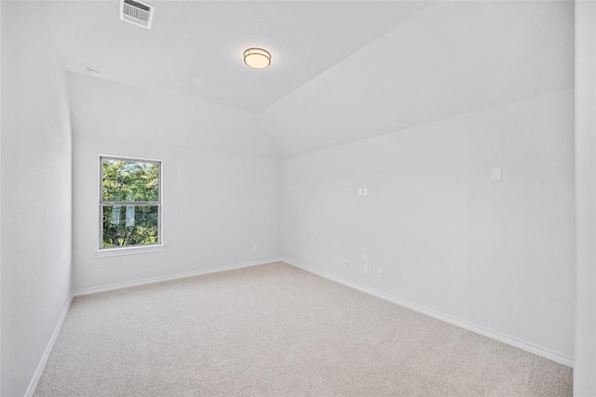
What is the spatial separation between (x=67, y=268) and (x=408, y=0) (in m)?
4.58

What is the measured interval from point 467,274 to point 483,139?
56.4 inches

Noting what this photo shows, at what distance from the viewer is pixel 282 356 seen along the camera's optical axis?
2465mm

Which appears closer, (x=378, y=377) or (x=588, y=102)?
(x=588, y=102)

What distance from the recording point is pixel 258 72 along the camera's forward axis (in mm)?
3152

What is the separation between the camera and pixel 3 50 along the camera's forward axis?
1.50 m

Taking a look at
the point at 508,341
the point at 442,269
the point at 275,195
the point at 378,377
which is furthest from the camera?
the point at 275,195

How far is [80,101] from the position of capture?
3662mm

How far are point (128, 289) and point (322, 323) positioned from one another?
3.09 meters

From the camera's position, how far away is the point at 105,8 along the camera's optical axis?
210 centimetres

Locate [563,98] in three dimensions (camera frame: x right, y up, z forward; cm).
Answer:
(227, 86, 240)

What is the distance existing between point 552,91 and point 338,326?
2984 millimetres

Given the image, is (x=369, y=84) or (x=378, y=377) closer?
(x=378, y=377)

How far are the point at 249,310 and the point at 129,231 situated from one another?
8.44 feet

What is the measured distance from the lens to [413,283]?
11.7 feet

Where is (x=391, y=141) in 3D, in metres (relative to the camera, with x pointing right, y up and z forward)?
(1.27, 0.77, 3.83)

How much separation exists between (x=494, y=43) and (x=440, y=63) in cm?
43

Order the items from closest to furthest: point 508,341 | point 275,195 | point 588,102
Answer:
point 588,102, point 508,341, point 275,195

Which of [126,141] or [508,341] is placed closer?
[508,341]

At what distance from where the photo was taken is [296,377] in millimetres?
2170

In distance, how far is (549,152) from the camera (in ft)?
8.11

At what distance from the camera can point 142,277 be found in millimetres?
4574

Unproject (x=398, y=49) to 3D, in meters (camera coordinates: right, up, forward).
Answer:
(0.93, 1.39, 2.62)
